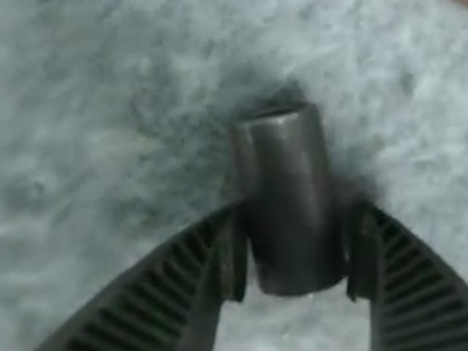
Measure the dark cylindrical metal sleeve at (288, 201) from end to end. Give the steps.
Physical span ≈ 3.4 cm
Edge pixels: (273, 112), (304, 293)
Span in pixels = sqrt((304 - 273)^2 + (293 - 112)^2) = 184 px
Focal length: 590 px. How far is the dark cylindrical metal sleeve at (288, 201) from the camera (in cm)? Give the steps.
Depth = focal length * physical span / span in pixels = 590 * 3.4 / 184 = 10.9 cm
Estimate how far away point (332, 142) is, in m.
0.11
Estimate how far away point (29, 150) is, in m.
0.12
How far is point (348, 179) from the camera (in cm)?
11.4
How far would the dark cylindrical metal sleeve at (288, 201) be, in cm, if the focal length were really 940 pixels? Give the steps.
Depth = focal length * physical span / span in pixels = 940 * 3.4 / 184 = 17.4 cm
